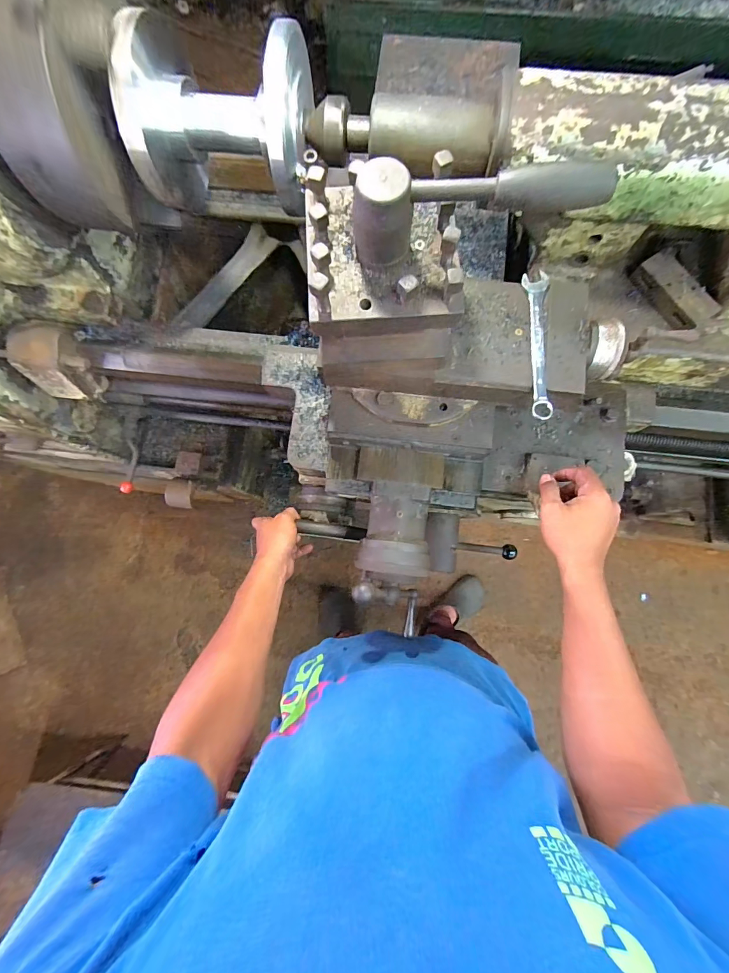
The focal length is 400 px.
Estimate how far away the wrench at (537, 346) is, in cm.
46.3
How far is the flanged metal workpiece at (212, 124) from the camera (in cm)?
44.2
